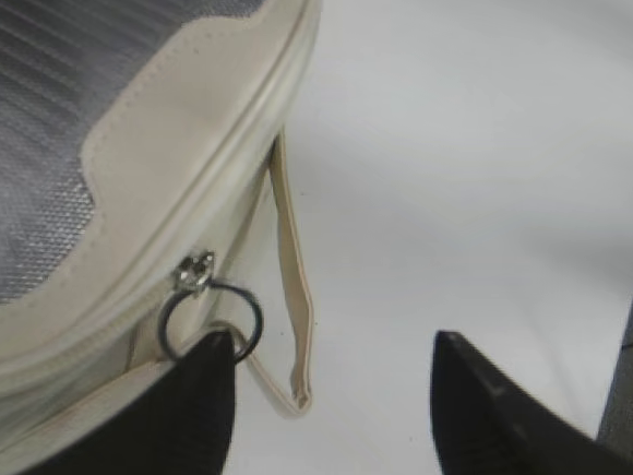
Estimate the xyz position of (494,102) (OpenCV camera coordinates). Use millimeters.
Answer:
(107, -81, 320)

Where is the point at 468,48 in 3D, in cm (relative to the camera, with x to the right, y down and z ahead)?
(9.6, -12.0, 33.7)

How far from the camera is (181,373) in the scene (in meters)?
0.096

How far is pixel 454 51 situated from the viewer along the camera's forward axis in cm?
33.4

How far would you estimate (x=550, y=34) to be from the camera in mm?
354

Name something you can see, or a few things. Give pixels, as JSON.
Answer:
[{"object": "strap band", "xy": [290, 294]}]

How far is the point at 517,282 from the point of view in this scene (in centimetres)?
26.9

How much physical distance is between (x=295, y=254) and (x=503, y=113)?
0.159 metres

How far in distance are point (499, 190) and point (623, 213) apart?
72mm

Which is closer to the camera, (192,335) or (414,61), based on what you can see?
(192,335)

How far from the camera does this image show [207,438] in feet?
0.323

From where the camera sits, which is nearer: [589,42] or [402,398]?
[402,398]

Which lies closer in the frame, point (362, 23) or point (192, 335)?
point (192, 335)

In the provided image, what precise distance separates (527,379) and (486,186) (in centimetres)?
10.3

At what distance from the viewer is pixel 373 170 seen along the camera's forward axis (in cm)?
28.2

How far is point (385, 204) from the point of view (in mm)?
273

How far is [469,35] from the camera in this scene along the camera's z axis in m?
0.342

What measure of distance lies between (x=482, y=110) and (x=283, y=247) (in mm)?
151
